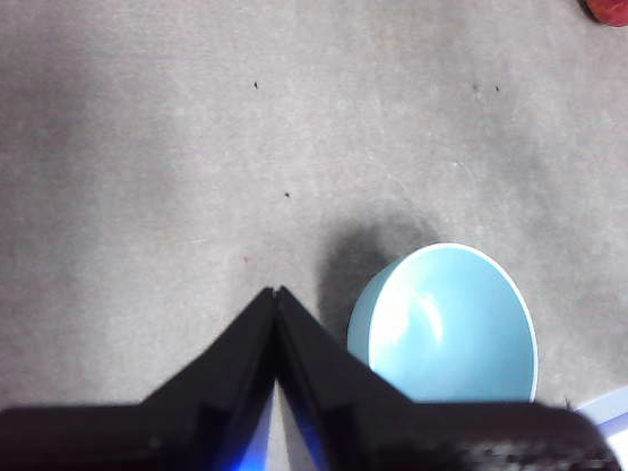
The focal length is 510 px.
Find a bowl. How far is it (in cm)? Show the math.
Pixel: (444, 324)
Opposite edges: (350, 322), (531, 322)
Apparent size = 531 - 350 = 181 px
Physical size ≈ 11.3 cm
Depth = focal length × physical size / apparent size = 510 × 11.3 / 181 = 31.8 cm
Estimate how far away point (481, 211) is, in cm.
39.1
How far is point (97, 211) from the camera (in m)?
0.27
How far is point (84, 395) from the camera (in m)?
0.26
